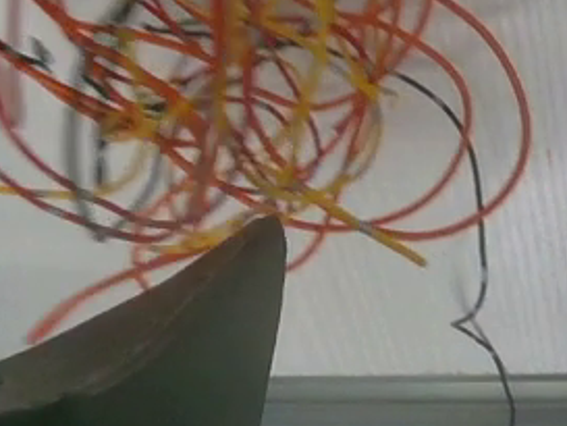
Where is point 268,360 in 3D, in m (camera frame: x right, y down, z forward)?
(-0.002, 0.025, 0.141)

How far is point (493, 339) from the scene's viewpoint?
0.250 meters

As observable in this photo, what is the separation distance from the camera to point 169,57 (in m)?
0.216

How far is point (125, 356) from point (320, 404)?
218 millimetres

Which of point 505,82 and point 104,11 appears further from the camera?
point 104,11

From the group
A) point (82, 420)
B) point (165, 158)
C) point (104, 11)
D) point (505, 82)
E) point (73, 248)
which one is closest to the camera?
point (82, 420)

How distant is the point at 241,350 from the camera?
122 mm

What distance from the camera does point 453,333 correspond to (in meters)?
0.253

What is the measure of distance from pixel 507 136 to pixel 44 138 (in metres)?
0.132

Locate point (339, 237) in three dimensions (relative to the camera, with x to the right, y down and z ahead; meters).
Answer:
(0.017, 0.007, 0.240)

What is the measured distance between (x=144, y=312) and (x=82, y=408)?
31 mm

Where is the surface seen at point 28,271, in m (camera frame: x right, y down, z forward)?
(-0.083, 0.018, 0.287)

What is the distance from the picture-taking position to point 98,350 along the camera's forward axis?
9.1 centimetres

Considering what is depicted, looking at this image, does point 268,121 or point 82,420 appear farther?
point 268,121

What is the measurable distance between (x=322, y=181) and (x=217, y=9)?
0.191 ft

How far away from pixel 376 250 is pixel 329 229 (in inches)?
0.61

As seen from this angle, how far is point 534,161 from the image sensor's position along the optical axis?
0.204 m

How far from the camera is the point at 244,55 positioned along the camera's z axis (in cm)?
20.2

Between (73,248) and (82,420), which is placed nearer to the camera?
(82,420)

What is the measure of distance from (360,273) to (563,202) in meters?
0.067

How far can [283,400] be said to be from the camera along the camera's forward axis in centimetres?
30.2

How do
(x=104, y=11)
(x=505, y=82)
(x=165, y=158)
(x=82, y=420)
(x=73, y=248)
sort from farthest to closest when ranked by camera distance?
(x=73, y=248) > (x=165, y=158) > (x=104, y=11) > (x=505, y=82) > (x=82, y=420)

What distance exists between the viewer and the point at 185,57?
0.215m
